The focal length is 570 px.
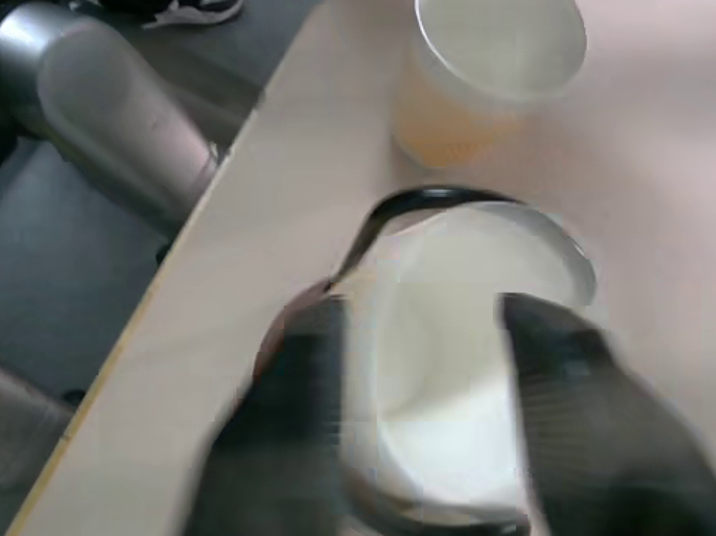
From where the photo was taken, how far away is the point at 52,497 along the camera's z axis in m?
0.225

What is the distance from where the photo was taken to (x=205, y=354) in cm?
25.1

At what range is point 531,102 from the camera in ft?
0.722

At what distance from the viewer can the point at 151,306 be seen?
25.2 cm

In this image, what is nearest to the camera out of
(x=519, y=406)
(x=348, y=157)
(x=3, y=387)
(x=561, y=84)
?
(x=519, y=406)

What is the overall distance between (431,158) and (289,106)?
7.8 centimetres

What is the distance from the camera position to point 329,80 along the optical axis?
0.994 feet

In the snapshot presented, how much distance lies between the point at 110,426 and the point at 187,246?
3.25 inches

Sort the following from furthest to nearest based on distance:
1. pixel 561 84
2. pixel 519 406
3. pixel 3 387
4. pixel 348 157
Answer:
pixel 3 387 > pixel 348 157 > pixel 561 84 > pixel 519 406

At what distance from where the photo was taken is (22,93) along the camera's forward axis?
36.5cm

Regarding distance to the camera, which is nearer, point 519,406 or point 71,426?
point 519,406

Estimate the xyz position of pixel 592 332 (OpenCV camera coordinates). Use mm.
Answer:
(32, 9, 78)

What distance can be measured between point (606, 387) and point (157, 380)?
0.212 m

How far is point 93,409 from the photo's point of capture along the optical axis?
237 mm

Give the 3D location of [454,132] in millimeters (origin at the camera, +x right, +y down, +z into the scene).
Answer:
(43, -60, 254)

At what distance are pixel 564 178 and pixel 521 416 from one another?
0.261 metres

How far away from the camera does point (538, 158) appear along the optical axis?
0.314m

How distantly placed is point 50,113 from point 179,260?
191 millimetres

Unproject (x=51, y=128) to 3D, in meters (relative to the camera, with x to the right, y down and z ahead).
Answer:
(-0.205, -0.093, 0.382)

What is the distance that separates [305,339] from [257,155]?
218 mm

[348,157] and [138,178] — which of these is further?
[138,178]

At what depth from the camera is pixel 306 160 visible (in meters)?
0.287

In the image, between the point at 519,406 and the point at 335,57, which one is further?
the point at 335,57
